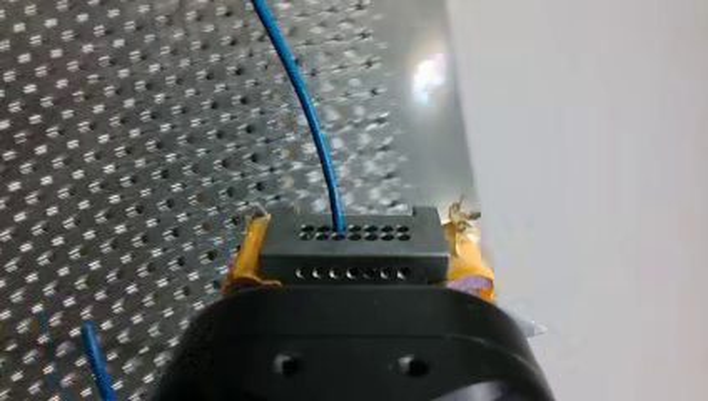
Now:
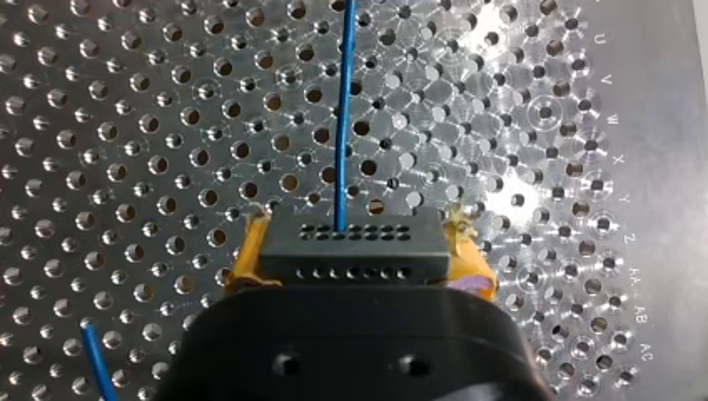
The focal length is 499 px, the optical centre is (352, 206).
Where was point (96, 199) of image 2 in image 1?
[19, 217]
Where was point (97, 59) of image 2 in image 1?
[23, 114]
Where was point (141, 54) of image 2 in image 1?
[56, 111]
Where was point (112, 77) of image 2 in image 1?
[34, 127]
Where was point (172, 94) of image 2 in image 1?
[79, 139]
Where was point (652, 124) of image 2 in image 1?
[429, 160]
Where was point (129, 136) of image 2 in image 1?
[45, 170]
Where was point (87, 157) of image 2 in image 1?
[13, 186]
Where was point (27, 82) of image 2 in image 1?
out of view
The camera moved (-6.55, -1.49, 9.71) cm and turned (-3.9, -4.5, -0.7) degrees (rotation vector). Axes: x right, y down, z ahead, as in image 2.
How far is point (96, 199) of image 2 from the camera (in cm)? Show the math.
Match in image 1: (19, 217)
Lens distortion: small
Corrected for the turn = (19, 217) rotated by (3.9, 4.5, 0.7) degrees = (73, 180)
Disparity in x = 73 - 96 = -23 px
Pixels from centre = 73 - 352 = -279 px
Depth = (focal length × move right - pixels from centre × move ahead) / disparity = (499 × (-6.55) - (-279) × 9.71) / (-23) = (-3268.45 - (-2709.09)) / (-23) = -559.36 / (-23) = 24.3 cm
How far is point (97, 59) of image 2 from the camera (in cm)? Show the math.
Match in image 1: (23, 114)
Lens distortion: small
Corrected for the turn = (23, 114) rotated by (3.9, 4.5, 0.7) degrees = (74, 80)
Disparity in x = 74 - 97 = -23 px
Pixels from centre = 74 - 352 = -278 px
Depth = (focal length × move right - pixels from centre × move ahead) / disparity = (499 × (-6.55) - (-278) × 9.71) / (-23) = (-3268.45 - (-2699.38)) / (-23) = -569.07 / (-23) = 24.7 cm
